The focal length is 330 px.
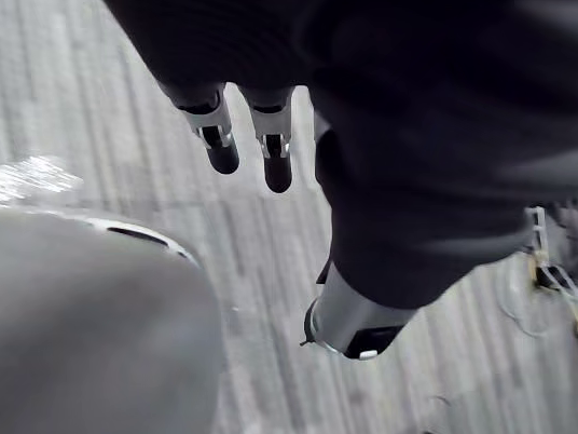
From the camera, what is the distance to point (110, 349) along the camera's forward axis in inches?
6.19

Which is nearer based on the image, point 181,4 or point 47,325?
point 181,4

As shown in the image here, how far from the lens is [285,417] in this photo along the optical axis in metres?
0.628

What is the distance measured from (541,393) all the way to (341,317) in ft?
3.771

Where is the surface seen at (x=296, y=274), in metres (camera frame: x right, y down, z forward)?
(0.015, 0.119, 0.663)

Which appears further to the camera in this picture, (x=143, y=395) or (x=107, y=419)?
(x=143, y=395)

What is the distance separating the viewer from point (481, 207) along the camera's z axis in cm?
6.1

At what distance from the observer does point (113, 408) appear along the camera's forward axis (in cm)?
12.7

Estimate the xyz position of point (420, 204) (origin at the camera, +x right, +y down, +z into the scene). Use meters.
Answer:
(0.027, -0.002, 0.064)

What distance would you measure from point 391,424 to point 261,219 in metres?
0.558

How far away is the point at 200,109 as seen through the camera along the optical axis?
0.139 metres

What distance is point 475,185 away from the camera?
58 mm

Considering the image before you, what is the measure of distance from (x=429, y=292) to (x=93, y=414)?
0.124 meters

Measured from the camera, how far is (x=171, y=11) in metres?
0.070

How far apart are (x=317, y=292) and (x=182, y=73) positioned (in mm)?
621

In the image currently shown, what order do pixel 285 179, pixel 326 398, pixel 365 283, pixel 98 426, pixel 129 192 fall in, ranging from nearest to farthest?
pixel 365 283
pixel 98 426
pixel 285 179
pixel 129 192
pixel 326 398

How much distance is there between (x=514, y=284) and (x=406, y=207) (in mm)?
1031

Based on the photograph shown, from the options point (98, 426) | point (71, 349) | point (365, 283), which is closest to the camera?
point (365, 283)

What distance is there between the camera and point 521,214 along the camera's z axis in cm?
6.3

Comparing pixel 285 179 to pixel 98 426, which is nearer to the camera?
pixel 98 426

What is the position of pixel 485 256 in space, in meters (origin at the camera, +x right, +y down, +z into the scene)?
(0.045, 0.009, 0.070)

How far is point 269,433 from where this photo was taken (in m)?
0.614

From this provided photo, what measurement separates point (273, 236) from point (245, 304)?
0.140 meters
